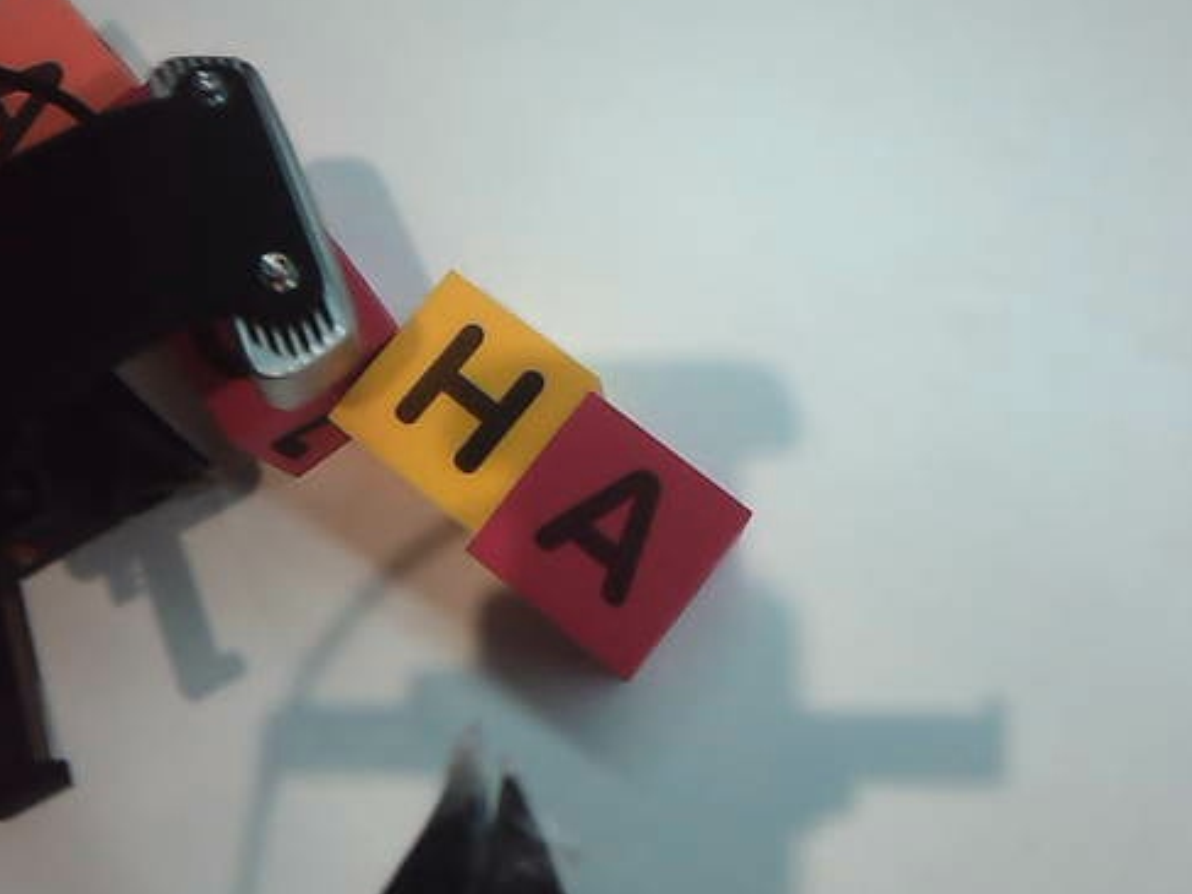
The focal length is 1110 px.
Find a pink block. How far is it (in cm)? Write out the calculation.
Location: (610, 532)
Edges: (528, 469), (691, 599)
Span in the image = sqrt((691 - 528)^2 + (599 - 469)^2) = 208 px
True span: about 5.0 cm
Distance from the camera = focal length * true span / span in the image = 1110 * 5.0 / 208 = 26.7 cm
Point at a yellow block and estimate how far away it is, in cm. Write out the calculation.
Location: (463, 432)
Edges: (404, 476), (526, 326)
Span in the image = sqrt((526 - 404)^2 + (476 - 326)^2) = 193 px
True span: about 4.9 cm
Distance from the camera = focal length * true span / span in the image = 1110 * 4.9 / 193 = 28.2 cm
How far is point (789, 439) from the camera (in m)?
0.324
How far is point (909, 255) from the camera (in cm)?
33.6
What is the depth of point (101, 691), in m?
0.317
